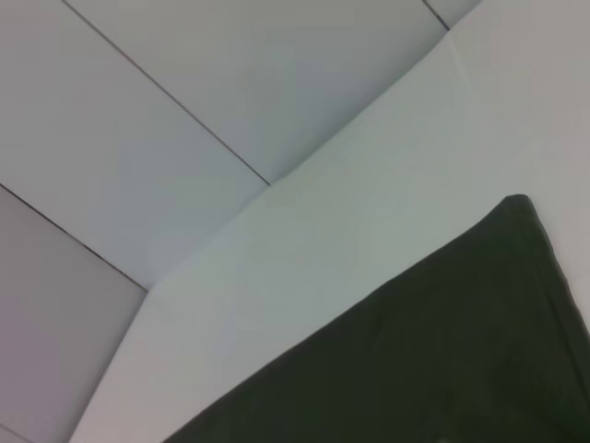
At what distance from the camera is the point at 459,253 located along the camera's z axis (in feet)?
1.390

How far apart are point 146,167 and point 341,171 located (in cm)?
39.6

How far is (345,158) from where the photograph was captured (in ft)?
2.611

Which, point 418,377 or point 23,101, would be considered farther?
point 23,101

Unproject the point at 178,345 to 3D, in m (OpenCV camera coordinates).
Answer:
(-0.173, 0.174, 0.794)

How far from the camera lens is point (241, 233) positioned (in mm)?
940

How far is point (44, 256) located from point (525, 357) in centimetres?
93.7

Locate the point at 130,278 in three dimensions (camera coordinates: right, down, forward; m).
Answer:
(-0.348, 0.114, 1.147)

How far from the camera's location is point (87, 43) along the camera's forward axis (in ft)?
2.844

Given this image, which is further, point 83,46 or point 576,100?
point 83,46

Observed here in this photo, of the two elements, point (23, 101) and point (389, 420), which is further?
point (23, 101)

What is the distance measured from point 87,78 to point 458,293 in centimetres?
73.4

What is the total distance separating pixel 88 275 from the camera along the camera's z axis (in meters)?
1.081

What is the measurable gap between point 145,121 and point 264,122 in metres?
0.199

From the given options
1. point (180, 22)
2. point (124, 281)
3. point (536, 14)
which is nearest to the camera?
point (536, 14)

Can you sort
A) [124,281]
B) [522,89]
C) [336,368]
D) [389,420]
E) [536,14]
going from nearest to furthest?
1. [389,420]
2. [336,368]
3. [522,89]
4. [536,14]
5. [124,281]

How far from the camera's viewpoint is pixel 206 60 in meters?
0.868

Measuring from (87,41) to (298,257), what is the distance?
1.625ft

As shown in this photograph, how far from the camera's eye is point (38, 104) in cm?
93.3

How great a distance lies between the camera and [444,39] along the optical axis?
81.5 cm

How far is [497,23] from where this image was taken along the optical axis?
2.286 feet

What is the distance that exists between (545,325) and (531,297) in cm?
2.5

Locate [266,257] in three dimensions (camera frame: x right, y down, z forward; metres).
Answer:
(-0.046, 0.048, 0.756)
